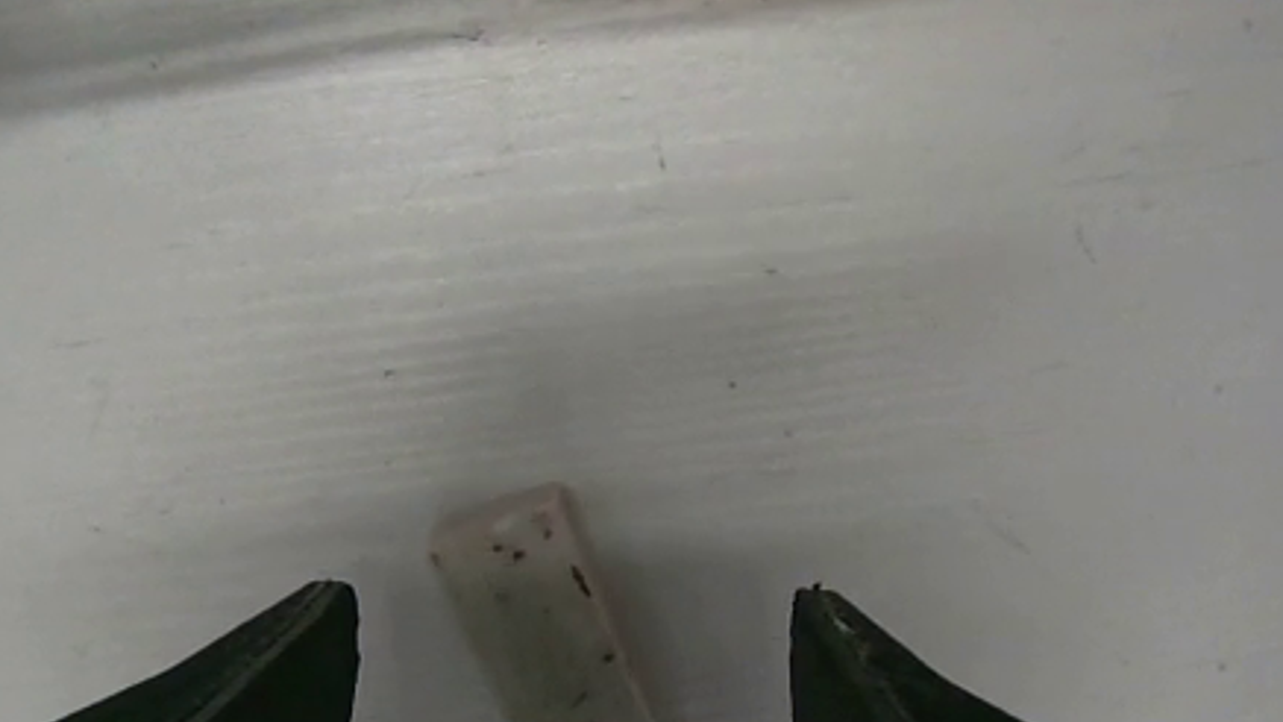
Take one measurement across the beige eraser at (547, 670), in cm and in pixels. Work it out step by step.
Actual span ~ 1.9 cm
Edge pixels: (497, 691), (620, 642)
Apparent span = sqrt((620 - 497)**2 + (691 - 642)**2) = 132 px
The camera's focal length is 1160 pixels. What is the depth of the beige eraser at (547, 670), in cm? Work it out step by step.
Distance = focal length * actual span / apparent span = 1160 * 1.9 / 132 = 16.7 cm
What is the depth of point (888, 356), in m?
0.165
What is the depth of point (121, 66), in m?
0.149
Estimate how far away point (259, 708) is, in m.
0.111
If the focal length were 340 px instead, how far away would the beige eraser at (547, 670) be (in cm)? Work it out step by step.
Distance = focal length * actual span / apparent span = 340 * 1.9 / 132 = 4.9 cm
